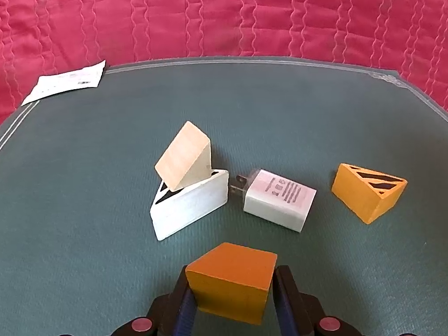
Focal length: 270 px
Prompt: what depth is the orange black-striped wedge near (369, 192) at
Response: 17.6 cm.

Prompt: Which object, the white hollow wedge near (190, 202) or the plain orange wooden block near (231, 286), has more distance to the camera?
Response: The white hollow wedge.

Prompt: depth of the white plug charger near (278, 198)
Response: 17.3 cm.

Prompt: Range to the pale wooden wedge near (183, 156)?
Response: 16.0 cm.

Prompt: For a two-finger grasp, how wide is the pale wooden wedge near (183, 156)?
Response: 3.3 cm.

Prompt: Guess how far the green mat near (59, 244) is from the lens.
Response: 16.2 cm.

